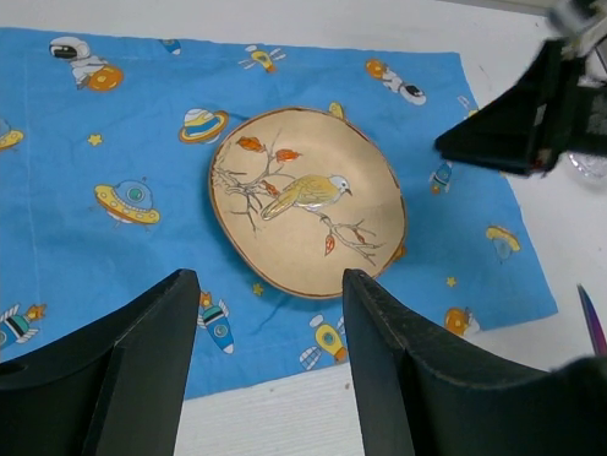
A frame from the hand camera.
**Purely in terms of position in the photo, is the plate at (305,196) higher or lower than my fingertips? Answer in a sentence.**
The plate at (305,196) is higher in the photo.

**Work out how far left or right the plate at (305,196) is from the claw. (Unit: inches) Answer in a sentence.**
I'd say 1.0 inches right.

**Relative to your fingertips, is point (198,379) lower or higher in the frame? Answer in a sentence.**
Point (198,379) is lower in the frame.

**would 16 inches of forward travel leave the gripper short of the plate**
no

